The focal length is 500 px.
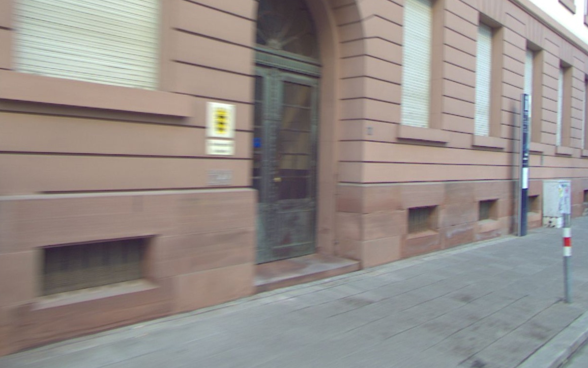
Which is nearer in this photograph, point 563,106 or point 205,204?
point 205,204

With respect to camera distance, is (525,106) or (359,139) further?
(525,106)

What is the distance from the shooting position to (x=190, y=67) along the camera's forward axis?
445 cm

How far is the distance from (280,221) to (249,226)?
142cm

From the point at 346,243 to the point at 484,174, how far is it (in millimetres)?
4201

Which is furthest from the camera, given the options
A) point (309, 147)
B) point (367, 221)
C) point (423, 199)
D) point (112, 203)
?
point (423, 199)

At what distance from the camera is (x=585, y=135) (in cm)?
1550

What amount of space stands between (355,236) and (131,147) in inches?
141

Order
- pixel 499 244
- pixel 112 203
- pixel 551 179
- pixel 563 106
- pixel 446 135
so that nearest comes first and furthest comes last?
pixel 112 203 < pixel 446 135 < pixel 499 244 < pixel 551 179 < pixel 563 106

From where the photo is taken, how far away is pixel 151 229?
4151mm

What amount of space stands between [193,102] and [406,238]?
165 inches

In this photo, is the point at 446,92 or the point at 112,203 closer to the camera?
the point at 112,203

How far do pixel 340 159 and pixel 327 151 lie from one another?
202 mm

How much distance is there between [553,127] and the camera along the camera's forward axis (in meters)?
13.1

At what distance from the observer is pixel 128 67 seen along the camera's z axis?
13.9 feet

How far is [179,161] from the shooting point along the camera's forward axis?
441 centimetres

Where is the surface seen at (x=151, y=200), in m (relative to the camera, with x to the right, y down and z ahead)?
(-1.19, 0.13, 4.14)

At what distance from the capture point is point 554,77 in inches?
515

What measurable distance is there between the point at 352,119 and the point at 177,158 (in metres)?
3.10

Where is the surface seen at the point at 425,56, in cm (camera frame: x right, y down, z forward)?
(211, -198, 837)

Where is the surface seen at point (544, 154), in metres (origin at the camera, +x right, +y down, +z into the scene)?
(5.86, -0.69, 12.56)

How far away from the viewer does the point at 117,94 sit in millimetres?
3835

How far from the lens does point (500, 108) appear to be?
10.5 m
